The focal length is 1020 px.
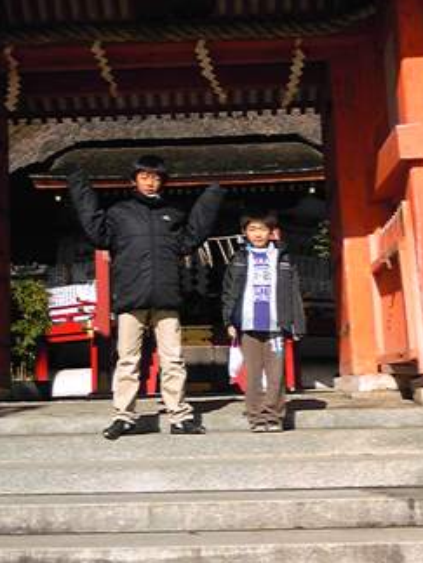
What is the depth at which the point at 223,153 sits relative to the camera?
50.2 ft

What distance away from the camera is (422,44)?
7035 millimetres

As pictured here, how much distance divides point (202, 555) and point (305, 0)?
6085 millimetres

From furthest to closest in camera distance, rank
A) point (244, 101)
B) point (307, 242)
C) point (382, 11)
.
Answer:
point (307, 242) → point (244, 101) → point (382, 11)

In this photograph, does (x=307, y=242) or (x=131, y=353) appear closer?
(x=131, y=353)

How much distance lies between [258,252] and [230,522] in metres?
2.05

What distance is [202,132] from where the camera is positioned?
19419mm

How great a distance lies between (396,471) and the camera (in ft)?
17.0

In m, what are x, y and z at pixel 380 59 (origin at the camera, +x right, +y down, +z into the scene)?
(1.39, -1.82, 8.33)

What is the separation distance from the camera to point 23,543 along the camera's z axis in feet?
14.6

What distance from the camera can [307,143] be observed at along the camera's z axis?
14.5 m

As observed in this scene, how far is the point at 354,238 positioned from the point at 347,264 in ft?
0.76

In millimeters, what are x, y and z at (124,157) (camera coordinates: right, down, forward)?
(-1298, -1854, 15122)

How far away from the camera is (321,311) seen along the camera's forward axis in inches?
653

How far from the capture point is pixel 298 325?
243 inches

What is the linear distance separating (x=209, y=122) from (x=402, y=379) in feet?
42.6

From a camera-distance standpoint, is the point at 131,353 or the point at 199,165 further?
the point at 199,165

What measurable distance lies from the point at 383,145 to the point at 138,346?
2.75m

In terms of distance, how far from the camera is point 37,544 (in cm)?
439

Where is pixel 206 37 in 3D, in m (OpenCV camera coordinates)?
(-0.04, -2.00, 8.24)

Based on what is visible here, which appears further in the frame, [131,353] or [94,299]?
[94,299]

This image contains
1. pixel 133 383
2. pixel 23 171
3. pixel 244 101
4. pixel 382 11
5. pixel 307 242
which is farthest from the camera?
pixel 307 242

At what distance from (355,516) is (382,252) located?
3921 mm
